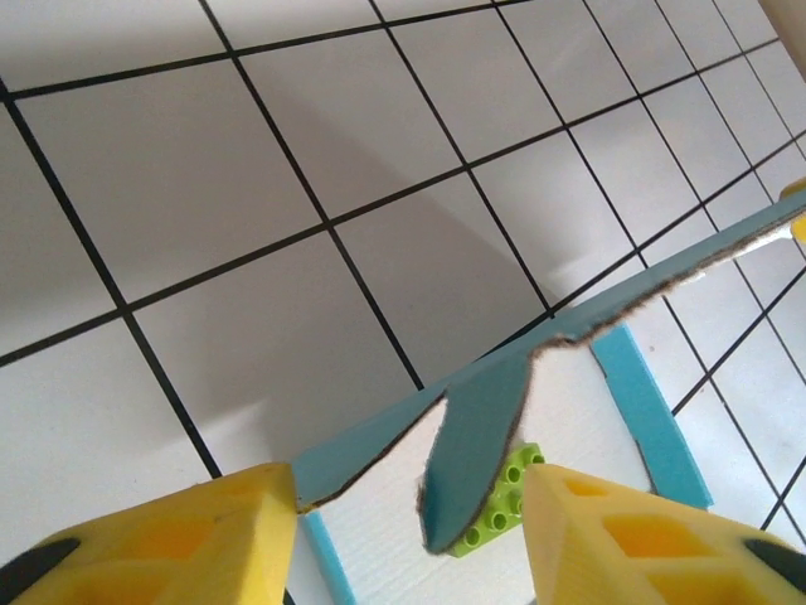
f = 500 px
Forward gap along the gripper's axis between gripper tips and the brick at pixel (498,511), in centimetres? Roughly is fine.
~10cm
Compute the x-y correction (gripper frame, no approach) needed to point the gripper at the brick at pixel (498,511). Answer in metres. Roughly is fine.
right 0.04m; down 0.12m
